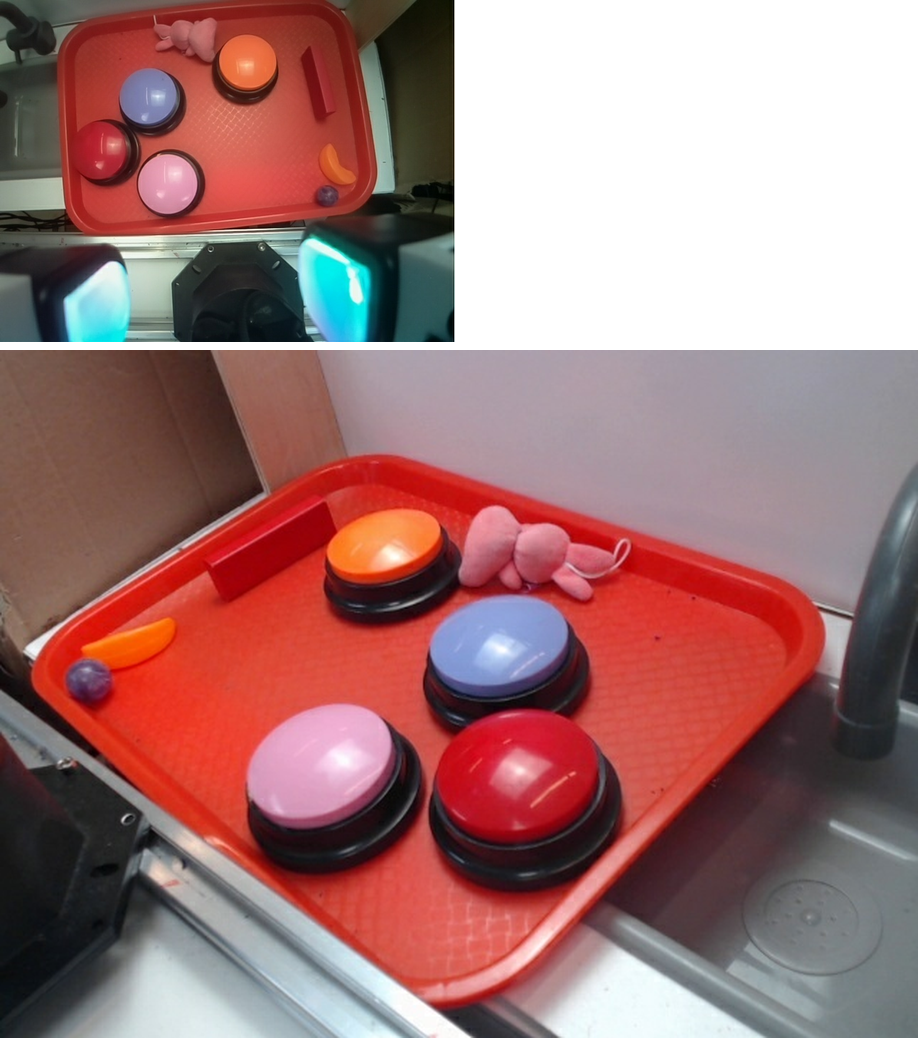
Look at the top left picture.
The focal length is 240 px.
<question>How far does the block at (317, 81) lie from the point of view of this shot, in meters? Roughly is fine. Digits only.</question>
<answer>0.29</answer>
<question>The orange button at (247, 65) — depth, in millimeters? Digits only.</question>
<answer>282</answer>
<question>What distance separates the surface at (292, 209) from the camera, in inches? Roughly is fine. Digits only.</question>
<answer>12</answer>
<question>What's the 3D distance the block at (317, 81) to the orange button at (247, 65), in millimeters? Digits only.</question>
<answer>94</answer>
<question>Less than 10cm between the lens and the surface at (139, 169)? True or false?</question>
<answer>False.</answer>
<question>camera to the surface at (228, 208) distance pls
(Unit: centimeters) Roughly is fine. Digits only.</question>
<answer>31</answer>
